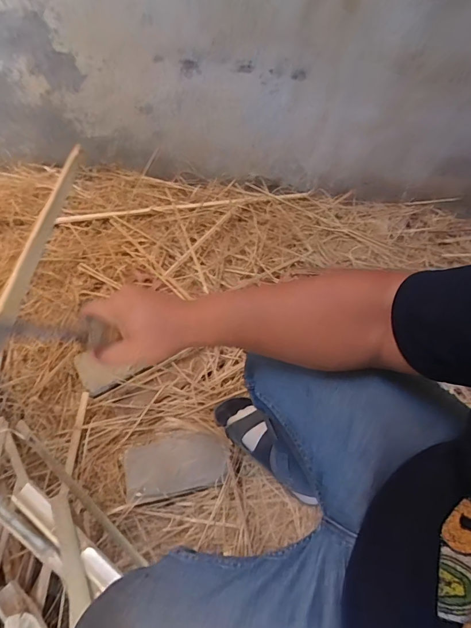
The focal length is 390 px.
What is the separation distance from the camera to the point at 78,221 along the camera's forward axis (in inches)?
43.14

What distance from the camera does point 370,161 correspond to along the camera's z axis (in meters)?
1.29

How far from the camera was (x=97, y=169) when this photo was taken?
1.21 m

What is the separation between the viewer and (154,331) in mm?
408

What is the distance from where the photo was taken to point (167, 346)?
16.35 inches

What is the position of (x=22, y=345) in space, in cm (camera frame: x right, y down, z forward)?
(-47.0, 6.9, 86.0)

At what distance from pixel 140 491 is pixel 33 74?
1.05m

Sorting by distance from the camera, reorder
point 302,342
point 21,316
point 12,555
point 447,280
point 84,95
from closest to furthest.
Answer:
1. point 447,280
2. point 302,342
3. point 12,555
4. point 21,316
5. point 84,95

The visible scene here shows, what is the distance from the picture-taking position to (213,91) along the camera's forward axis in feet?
3.35

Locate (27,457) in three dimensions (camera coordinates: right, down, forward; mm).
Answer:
(-417, 288, 781)

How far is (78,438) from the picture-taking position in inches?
31.78

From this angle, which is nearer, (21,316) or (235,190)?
(21,316)

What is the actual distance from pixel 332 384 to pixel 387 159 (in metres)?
1.06

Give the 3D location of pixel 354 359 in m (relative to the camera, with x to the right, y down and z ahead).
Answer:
(0.126, 0.048, 0.412)

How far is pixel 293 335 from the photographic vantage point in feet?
1.34

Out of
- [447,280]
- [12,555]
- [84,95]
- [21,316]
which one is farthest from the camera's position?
[84,95]

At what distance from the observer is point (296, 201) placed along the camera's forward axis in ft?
4.02

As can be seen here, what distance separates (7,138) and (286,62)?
82.9 centimetres

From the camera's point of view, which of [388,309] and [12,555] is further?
[12,555]

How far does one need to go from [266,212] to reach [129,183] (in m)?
0.43

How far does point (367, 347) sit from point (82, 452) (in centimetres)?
65.2

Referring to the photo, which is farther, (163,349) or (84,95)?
(84,95)

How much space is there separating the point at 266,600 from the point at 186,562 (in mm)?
89
